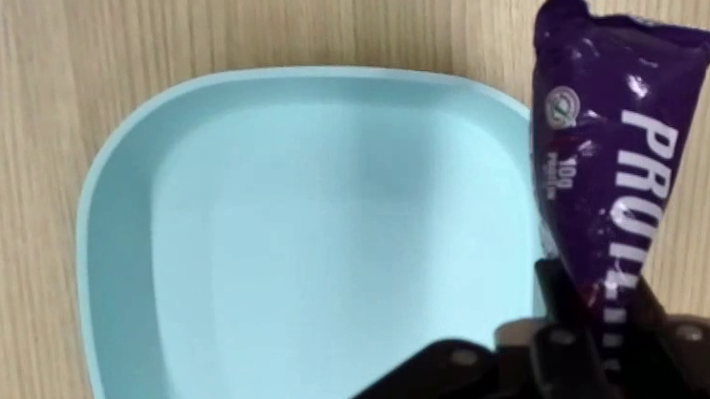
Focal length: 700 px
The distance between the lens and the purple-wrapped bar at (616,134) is 13 centimetres.
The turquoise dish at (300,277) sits 29 centimetres from the camera.
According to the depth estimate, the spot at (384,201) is 28 centimetres from the camera.
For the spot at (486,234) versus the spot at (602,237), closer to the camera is the spot at (602,237).
